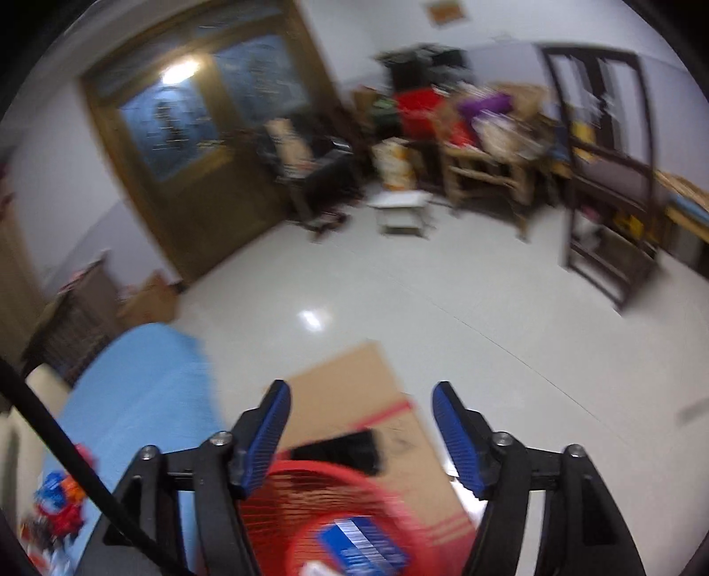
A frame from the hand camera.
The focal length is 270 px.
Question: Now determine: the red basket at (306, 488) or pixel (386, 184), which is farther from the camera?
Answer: It's pixel (386, 184).

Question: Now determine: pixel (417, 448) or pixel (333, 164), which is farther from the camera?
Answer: It's pixel (333, 164).

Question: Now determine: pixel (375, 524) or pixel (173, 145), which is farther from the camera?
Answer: It's pixel (173, 145).

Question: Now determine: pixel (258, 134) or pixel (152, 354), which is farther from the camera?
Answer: It's pixel (258, 134).

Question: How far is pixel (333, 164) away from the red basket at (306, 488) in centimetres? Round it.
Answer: That's roughly 202 cm.

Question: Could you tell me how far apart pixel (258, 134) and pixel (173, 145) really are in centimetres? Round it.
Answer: roughly 78 cm

